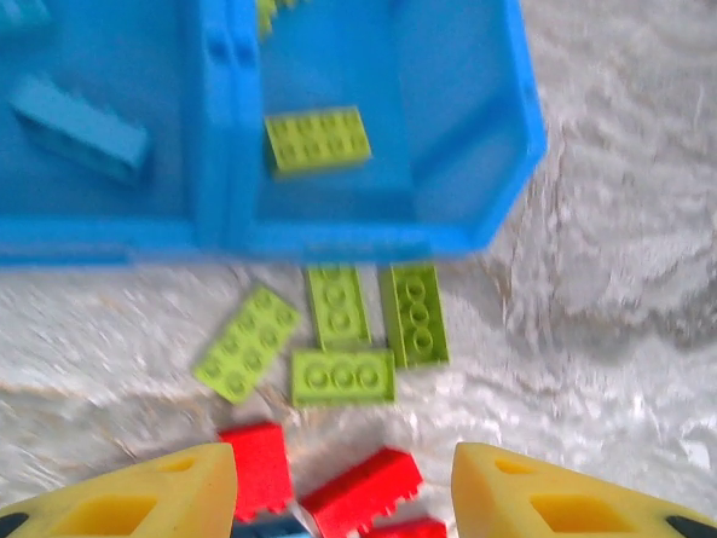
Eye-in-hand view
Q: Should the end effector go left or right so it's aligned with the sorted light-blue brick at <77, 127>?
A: That's left.
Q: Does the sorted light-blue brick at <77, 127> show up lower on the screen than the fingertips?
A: No.
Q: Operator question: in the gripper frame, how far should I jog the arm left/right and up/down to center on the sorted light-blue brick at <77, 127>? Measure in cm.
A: Go 13.2 centimeters to the left and 4.4 centimeters up.
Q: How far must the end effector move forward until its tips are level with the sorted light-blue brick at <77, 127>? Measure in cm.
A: Approximately 17.7 centimeters.
